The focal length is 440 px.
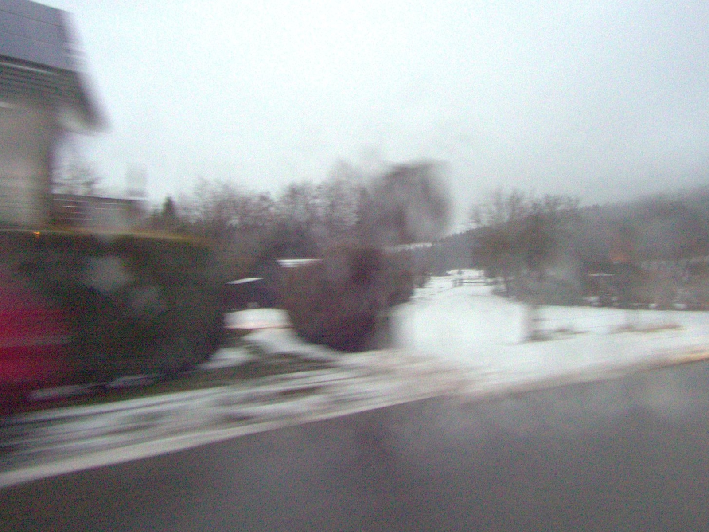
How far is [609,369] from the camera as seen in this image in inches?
259

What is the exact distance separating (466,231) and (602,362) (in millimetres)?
34389

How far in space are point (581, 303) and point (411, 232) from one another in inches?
1258

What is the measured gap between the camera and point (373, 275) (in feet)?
26.3

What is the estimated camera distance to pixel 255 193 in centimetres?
3011

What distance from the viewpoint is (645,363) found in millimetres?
7103

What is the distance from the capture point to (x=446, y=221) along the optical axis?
272 inches

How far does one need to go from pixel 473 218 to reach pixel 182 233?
36328 mm

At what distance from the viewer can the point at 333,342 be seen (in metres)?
10.5

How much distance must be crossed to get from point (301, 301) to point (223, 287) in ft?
13.2

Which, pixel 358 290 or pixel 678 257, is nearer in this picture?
pixel 358 290

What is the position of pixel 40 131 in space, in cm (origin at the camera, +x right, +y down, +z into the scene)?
(-351, -144, 484)

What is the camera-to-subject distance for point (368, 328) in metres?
8.00

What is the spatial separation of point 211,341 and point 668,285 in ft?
112

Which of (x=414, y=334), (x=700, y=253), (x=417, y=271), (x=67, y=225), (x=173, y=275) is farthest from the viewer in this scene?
(x=417, y=271)

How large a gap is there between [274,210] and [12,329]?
2707cm

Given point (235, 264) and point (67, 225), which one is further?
point (235, 264)

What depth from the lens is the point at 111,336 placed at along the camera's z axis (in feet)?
17.6

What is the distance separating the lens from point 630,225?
1044 cm

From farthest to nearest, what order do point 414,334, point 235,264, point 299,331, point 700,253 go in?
1. point 700,253
2. point 414,334
3. point 299,331
4. point 235,264

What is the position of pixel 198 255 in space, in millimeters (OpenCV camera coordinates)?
(-2398, -161, 6661)

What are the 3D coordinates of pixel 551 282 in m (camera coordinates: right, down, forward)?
(16.54, 1.32, 36.95)

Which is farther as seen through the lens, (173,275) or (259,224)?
(259,224)
